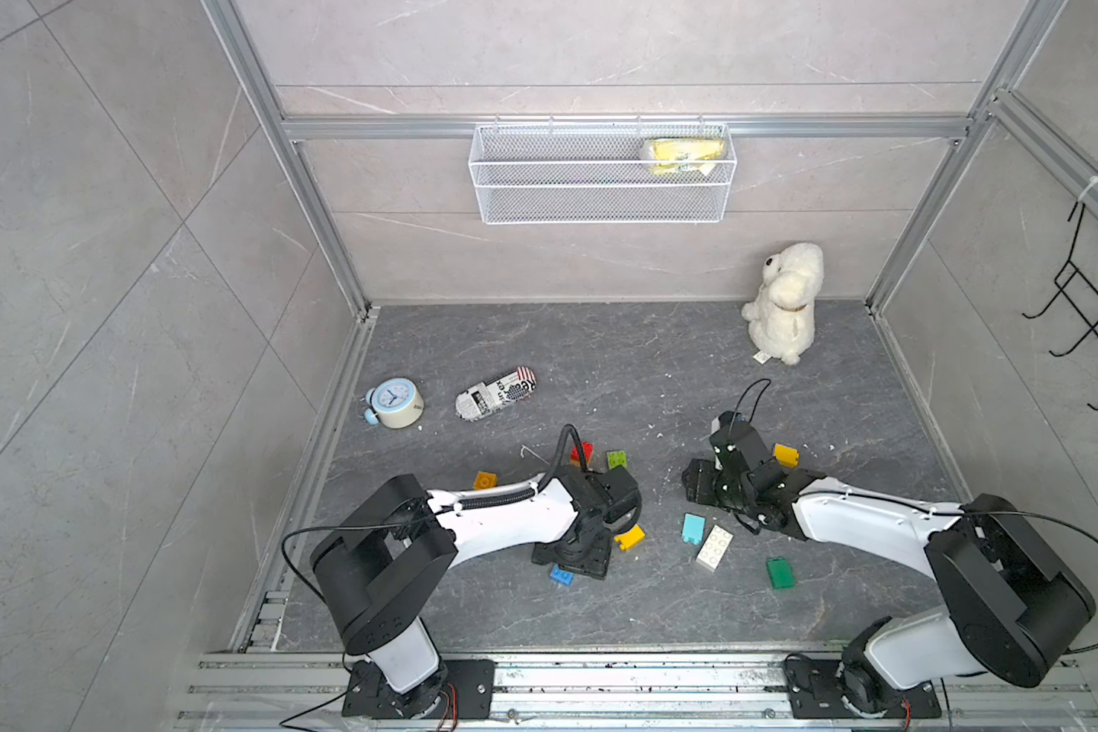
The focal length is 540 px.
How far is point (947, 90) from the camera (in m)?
0.907
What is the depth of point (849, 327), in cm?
119.1
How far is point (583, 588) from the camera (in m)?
0.843
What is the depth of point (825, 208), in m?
1.083
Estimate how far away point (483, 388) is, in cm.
103.4
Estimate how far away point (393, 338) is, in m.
1.169
